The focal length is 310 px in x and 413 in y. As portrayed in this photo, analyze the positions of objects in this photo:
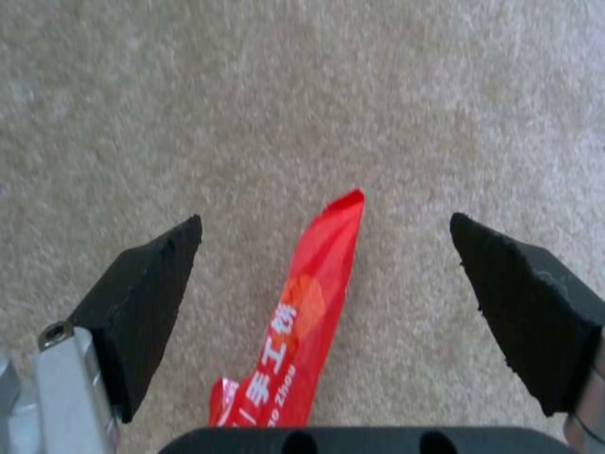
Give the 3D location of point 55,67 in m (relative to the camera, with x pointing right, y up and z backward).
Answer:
(-0.155, 0.075, -0.191)

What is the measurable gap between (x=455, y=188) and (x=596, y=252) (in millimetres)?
165

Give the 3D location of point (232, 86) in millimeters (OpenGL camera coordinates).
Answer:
(-51, 76, -222)

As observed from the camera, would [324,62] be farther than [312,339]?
Yes

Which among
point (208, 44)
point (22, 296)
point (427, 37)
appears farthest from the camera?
point (427, 37)

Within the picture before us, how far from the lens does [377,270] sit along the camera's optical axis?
0.229 meters

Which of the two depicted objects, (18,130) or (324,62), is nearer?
(18,130)

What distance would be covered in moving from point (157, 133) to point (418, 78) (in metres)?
0.218

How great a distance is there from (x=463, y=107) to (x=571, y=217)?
5.39 inches

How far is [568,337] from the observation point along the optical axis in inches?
2.94

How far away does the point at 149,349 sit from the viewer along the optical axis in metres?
0.087

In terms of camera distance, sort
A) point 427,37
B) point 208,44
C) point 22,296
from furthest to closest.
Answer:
point 427,37, point 208,44, point 22,296

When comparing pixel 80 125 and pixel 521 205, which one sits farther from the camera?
pixel 521 205

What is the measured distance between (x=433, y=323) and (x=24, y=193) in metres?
0.275

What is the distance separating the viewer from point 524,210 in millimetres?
280

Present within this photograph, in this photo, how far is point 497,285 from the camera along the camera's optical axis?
0.099m

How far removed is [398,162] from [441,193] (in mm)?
43

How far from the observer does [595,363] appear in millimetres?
71

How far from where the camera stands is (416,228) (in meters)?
0.244

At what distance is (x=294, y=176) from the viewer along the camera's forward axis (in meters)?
0.223

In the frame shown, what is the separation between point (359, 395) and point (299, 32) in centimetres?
21.1

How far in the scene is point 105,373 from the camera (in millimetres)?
73

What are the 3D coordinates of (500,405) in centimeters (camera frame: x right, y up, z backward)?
(15.5, -10.5, -23.7)
